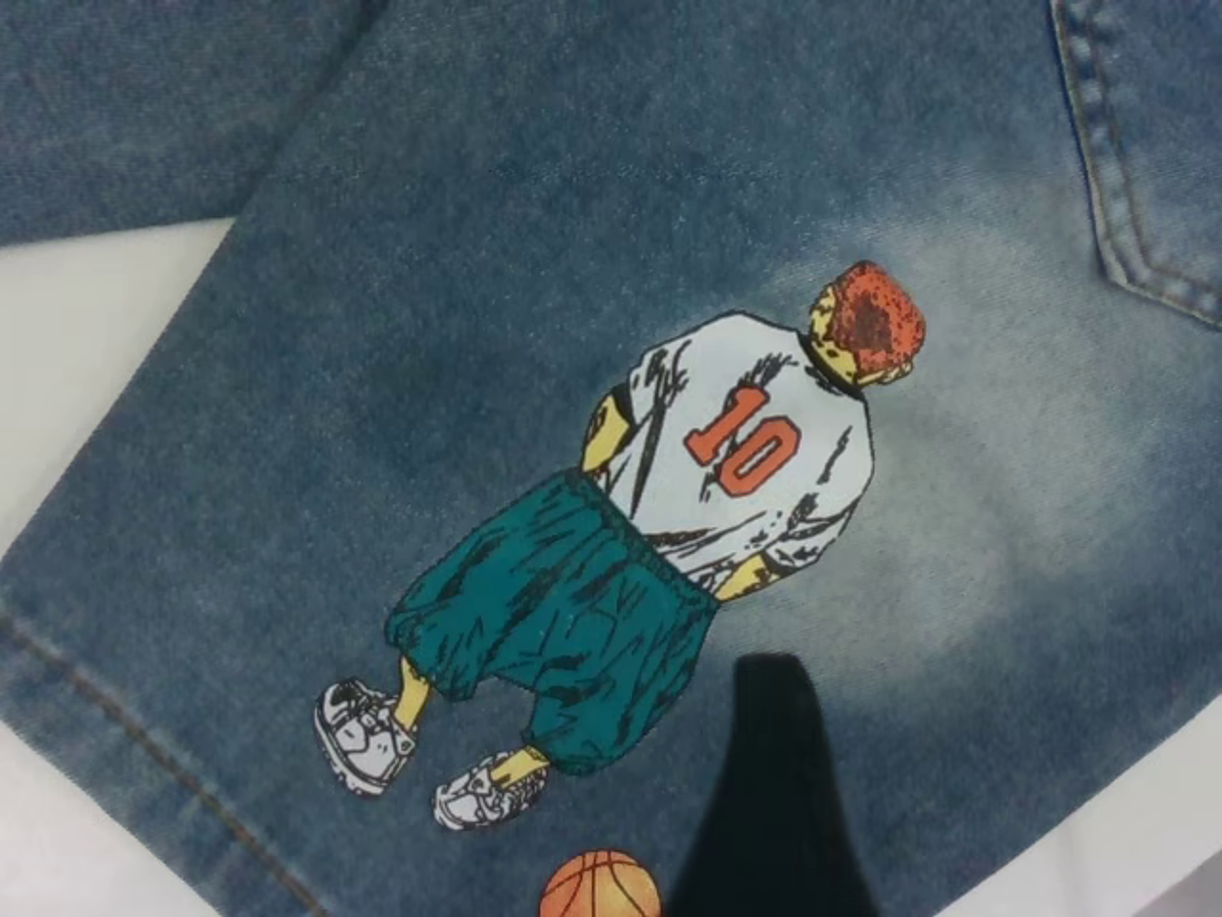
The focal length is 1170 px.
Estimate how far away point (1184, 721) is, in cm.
26.4
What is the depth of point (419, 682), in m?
0.26
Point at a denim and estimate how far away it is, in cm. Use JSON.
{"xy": [524, 191], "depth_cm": 25.8}
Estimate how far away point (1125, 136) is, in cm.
25.7
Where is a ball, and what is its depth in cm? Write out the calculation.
Location: (604, 883)
Edge pixels: (548, 883), (653, 883)
Apparent size = 653 - 548 = 105 px
True size ≈ 2.3 cm
Depth = focal length · true size / apparent size = 1170 · 2.3 / 105 = 25.6 cm
